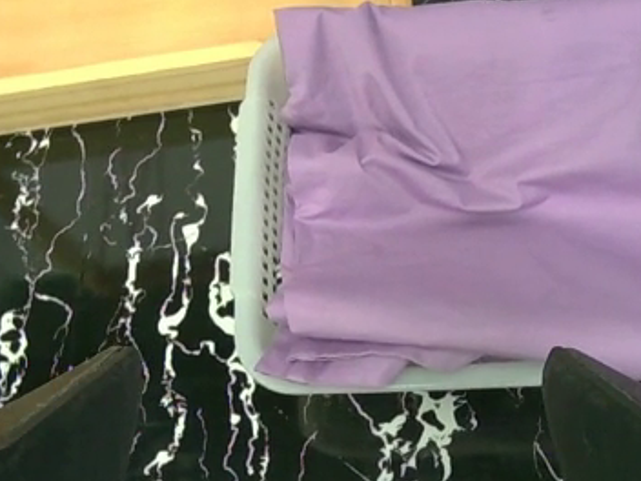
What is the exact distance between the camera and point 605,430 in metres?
0.112

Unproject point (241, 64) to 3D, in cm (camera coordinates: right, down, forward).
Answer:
(-6.4, -14.2, 58.6)

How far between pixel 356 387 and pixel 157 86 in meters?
0.340

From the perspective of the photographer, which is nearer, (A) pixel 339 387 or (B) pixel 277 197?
(A) pixel 339 387

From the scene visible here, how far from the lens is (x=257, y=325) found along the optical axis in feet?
1.380

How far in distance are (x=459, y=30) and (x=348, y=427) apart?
10.66 inches

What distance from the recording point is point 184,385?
518 mm

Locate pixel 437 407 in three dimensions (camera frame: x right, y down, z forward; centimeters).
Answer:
(8.1, 11.4, 48.3)

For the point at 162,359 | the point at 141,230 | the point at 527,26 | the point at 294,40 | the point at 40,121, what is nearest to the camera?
the point at 527,26

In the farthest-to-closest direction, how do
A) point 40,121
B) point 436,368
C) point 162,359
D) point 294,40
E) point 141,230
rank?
point 40,121, point 141,230, point 162,359, point 294,40, point 436,368

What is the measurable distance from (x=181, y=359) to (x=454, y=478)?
0.699 feet

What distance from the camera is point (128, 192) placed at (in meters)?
0.601

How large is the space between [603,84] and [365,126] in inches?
5.85

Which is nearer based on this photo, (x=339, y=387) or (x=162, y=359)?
(x=339, y=387)

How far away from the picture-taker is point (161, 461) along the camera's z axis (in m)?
0.495

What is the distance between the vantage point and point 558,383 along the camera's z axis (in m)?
0.138

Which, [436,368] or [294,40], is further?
[294,40]

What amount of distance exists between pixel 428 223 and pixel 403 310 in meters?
0.106

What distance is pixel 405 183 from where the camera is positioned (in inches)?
18.15

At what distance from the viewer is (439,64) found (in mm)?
450

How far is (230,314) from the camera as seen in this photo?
0.537 metres

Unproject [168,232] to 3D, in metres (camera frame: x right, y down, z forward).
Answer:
(-0.121, -0.006, 0.577)

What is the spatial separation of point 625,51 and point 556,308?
0.162m
